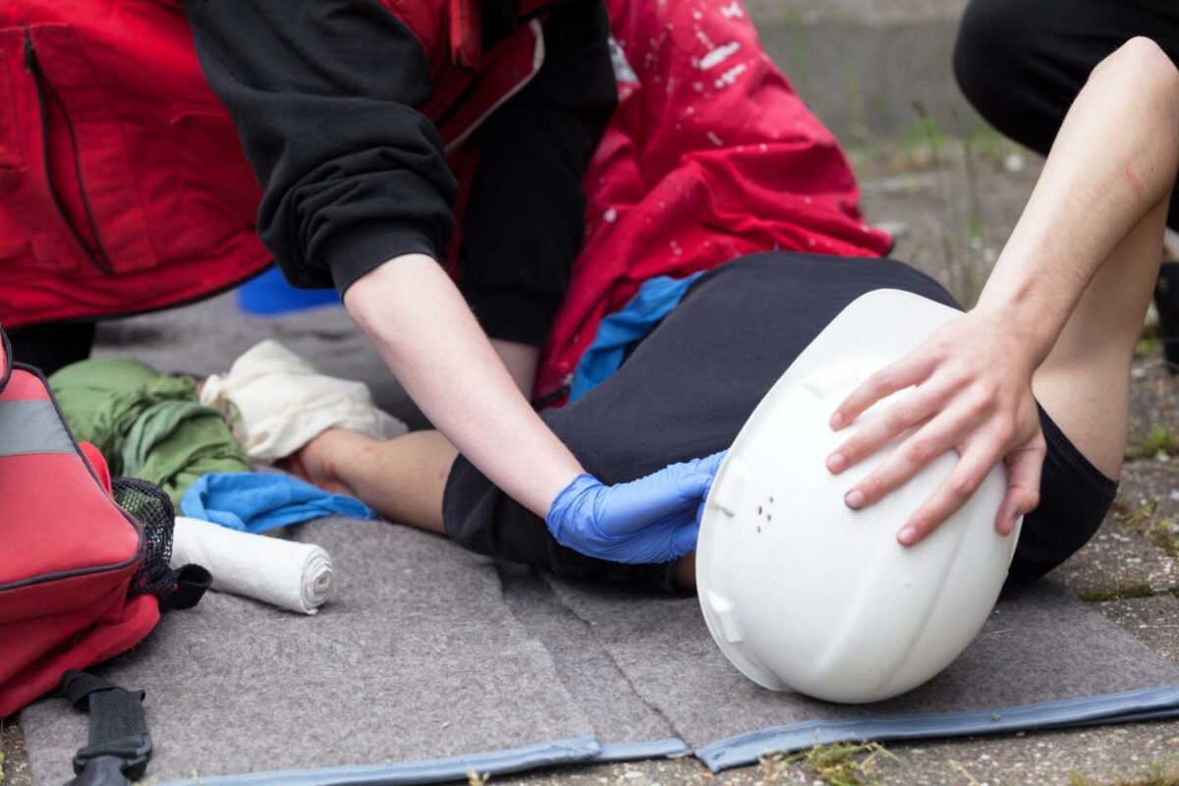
**Question:** Depth to the white hard hat, please. Measure in metres.
**Answer:** 1.43

**Question:** How far is the beige cloth at (290,403) from me, looking through this camera in metres?
**Answer:** 2.06

**Question:** Can you tell how much farther the camera is from the blue folded cloth at (263,501) than from the blue nitrile glove at (635,513) in metres?
**Answer:** 0.31

**Question:** Depth to the green folded cloth at (146,421), please. Measure in metres.
**Answer:** 1.96

**Question:** Identify the one closer to the camera: the spot at (1034,50) or the white gauze roll.
**Answer:** white gauze roll

**Question:** Relative to the camera, is the spot at (752,285) nearer than the spot at (77,579)? Write 1 for yes and 0 for no.
**Answer:** 0

**Question:** For this image, determine the depth of the spot at (430,620). Measure in metres.
**Answer:** 1.71

